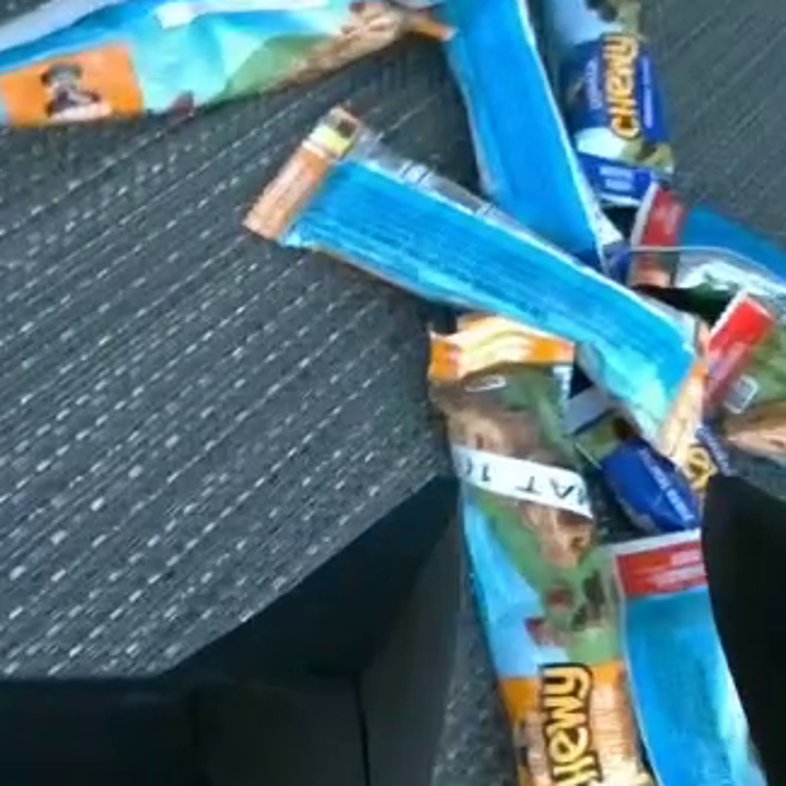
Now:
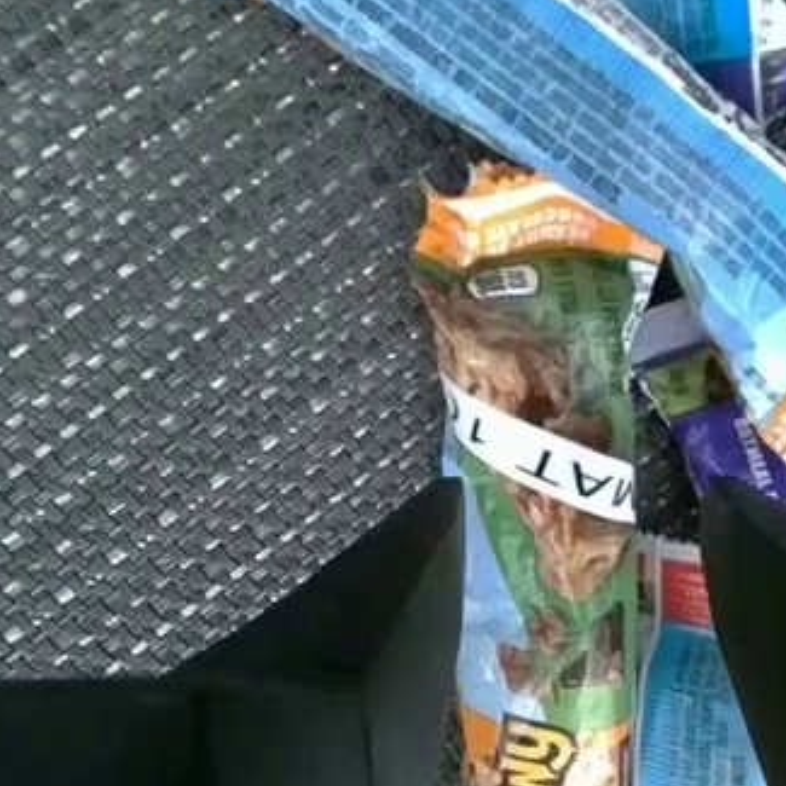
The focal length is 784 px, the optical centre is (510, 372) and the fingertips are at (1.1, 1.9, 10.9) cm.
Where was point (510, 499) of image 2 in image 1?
[514, 512]
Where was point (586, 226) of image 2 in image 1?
[527, 346]
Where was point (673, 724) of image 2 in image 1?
[652, 659]
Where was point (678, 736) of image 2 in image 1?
[657, 666]
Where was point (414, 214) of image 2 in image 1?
[417, 362]
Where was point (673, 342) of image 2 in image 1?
[590, 414]
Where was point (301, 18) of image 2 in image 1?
[345, 254]
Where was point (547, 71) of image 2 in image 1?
[495, 260]
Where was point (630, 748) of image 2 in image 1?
[626, 680]
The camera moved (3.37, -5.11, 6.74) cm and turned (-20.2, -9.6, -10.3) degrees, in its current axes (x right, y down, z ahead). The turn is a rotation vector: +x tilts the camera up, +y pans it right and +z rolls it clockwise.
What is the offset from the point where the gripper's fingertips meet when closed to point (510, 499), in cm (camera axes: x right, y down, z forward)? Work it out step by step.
Match in image 1: (514, 512)
Lens distortion: small
Without the rotation = (514, 512) rotated by (20.2, 9.6, 10.3) degrees = (647, 244)
Disparity in y = 244 - 499 = -255 px
Pixels from centre = 244 - 372 = -128 px
Depth = (focal length * move down - pixels from centre * move ahead) / disparity = (784 * (-5.11) - (-128) * 6.74) / (-255) = (-4006.24 - (-862.72)) / (-255) = -3143.52 / (-255) = 12.3 cm
Right of the camera = (x - centre x) * depth / focal length = (510 - 510) * 12.3 / 784 = 0.0 cm
Down from the camera = (y - centre y) * depth / focal length = (499 - 372) * 12.3 / 784 = 2.0 cm
Offset = (right, down, depth) - fingertips = (0.0, 2.0, 12.3) - (1.1, 1.9, 10.9) = (-1.1, 0.1, 1.4) cm
Between the fingers? maybe
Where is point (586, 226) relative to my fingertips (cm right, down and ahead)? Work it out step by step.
Match in image 1: (527, 346)
Lens distortion: small
Without the rotation = (527, 346) rotated by (20.2, 9.6, 10.3) degrees = (699, 68)
Disparity in y = 68 - 226 = -158 px
Pixels from centre = 68 - 372 = -304 px
Depth = (focal length * move down - pixels from centre * move ahead) / disparity = (784 * (-5.11) - (-304) * 6.74) / (-158) = (-4006.24 - (-2048.96)) / (-158) = -1957.28 / (-158) = 12.4 cm
Right of the camera = (x - centre x) * depth / focal length = (586 - 510) * 12.4 / 784 = 1.2 cm
Down from the camera = (y - centre y) * depth / focal length = (226 - 372) * 12.4 / 784 = -2.3 cm
Offset = (right, down, depth) - fingertips = (1.2, -2.3, 12.4) - (1.1, 1.9, 10.9) = (0.1, -4.2, 1.5) cm
Between the fingers? no
